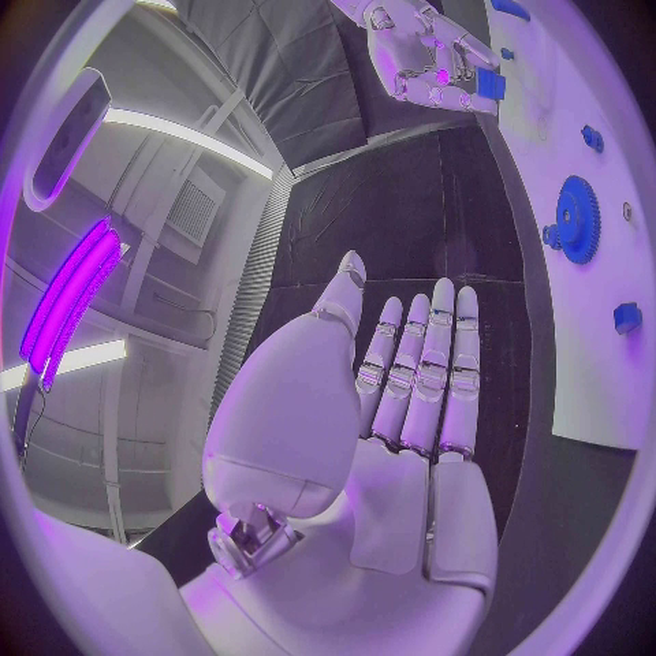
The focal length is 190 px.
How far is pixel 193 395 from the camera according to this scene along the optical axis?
167.0 cm

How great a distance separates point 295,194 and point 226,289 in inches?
43.90

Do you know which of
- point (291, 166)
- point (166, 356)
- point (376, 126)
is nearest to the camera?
point (376, 126)

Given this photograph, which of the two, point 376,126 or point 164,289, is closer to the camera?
point 376,126

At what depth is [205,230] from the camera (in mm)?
1786

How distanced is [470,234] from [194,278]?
2377 millimetres

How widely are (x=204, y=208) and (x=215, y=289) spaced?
82.0cm

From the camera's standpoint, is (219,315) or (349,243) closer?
(349,243)

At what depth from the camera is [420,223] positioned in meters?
0.720

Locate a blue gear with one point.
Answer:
(578,220)

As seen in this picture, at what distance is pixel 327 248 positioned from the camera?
101.0cm

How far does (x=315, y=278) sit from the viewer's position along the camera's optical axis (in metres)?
1.011

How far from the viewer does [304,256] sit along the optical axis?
1112 mm

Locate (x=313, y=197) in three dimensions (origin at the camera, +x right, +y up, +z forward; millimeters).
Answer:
(-131, 755, 1203)

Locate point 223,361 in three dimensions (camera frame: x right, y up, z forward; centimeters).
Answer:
(-98.6, -23.3, 151.6)

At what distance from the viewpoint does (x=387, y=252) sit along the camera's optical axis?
78.5cm

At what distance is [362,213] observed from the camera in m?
0.912

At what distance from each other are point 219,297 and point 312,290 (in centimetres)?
144.5
